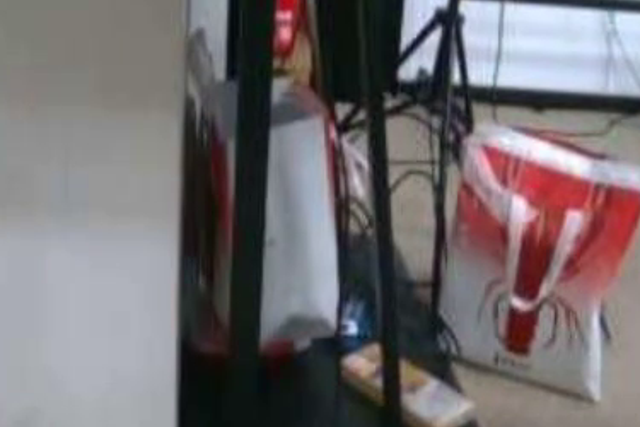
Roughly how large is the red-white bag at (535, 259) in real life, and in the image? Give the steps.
Physical span ≈ 26.2 cm
Edges: (449, 239), (613, 278)
Apparent span = √((613 - 449)² + (278 - 239)²) = 169 px
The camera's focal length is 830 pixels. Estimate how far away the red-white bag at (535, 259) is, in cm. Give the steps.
Distance = focal length · physical span / apparent span = 830 · 26.2 / 169 = 128.7 cm
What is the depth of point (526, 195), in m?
1.338
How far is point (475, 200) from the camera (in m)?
1.377
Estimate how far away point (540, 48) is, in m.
2.916
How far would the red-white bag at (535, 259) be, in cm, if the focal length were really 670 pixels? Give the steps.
Distance = focal length · physical span / apparent span = 670 · 26.2 / 169 = 103.9 cm
